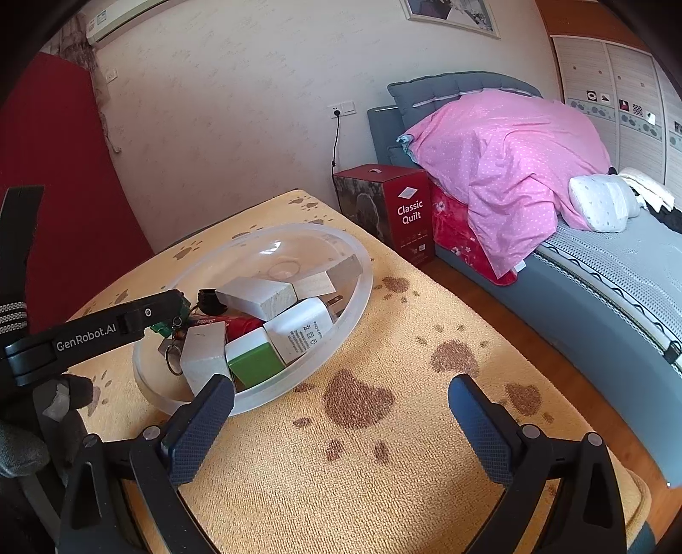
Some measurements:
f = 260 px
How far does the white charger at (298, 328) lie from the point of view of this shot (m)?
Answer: 0.169 meters
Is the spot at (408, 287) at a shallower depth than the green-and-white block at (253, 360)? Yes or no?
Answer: no
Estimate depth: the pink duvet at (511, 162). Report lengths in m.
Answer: 0.703 meters
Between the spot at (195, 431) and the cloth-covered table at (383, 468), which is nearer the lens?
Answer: the spot at (195, 431)
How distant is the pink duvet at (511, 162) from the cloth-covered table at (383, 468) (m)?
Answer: 1.014 meters
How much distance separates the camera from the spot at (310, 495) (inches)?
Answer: 4.3 inches
